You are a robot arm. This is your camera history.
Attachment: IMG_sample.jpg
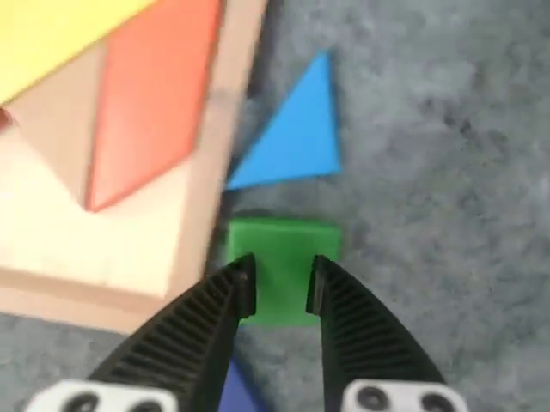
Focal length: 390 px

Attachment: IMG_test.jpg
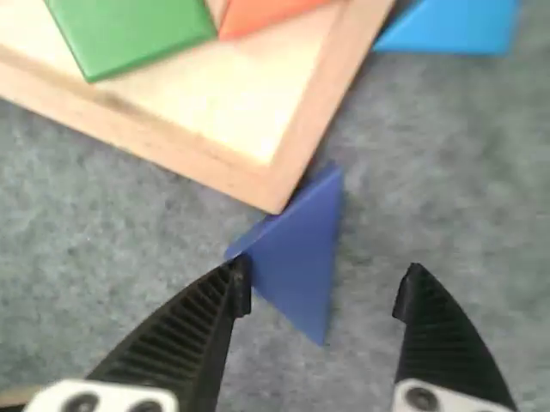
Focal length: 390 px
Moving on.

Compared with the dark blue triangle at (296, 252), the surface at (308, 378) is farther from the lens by 33 mm.
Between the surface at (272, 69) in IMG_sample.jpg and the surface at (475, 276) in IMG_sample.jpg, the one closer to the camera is the surface at (272, 69) in IMG_sample.jpg.
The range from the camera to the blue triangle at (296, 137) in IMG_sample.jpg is 109 mm.
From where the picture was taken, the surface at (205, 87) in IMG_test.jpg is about 103 mm away.
